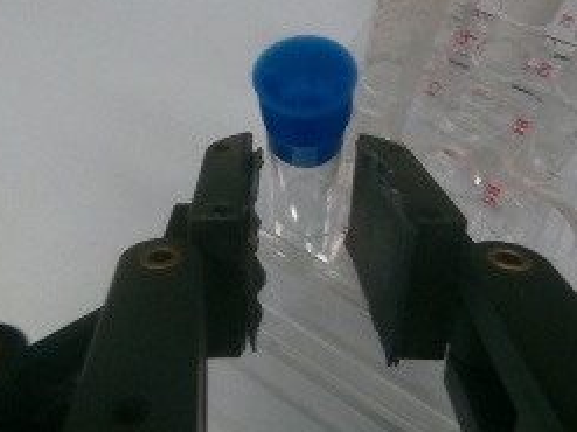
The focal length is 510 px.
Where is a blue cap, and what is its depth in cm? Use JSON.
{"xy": [304, 75], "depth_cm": 6.9}
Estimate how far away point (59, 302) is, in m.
0.178
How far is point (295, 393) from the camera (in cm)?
16.0
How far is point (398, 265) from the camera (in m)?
0.077
